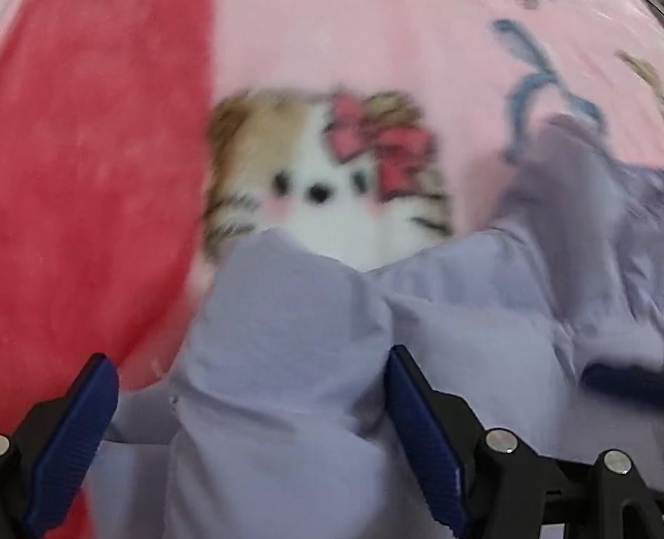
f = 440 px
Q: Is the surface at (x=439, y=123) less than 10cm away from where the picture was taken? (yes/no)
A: no
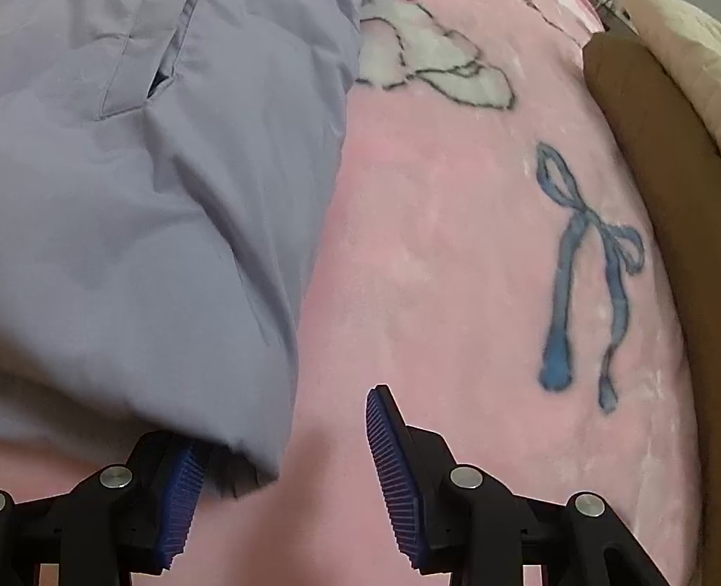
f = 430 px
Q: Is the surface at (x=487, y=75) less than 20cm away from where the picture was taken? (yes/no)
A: no
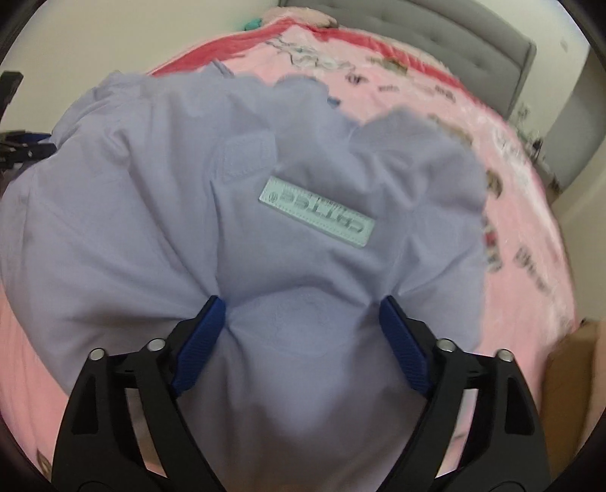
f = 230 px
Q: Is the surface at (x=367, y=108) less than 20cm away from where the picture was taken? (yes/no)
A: no
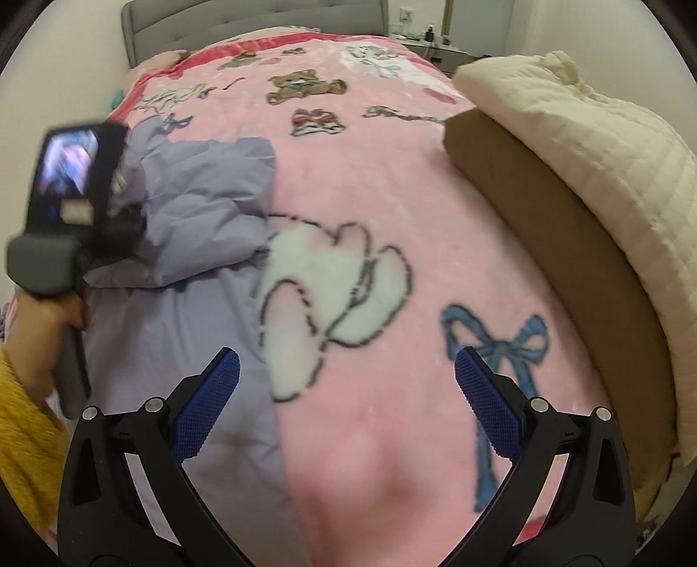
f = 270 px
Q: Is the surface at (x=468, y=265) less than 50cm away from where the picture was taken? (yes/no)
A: yes
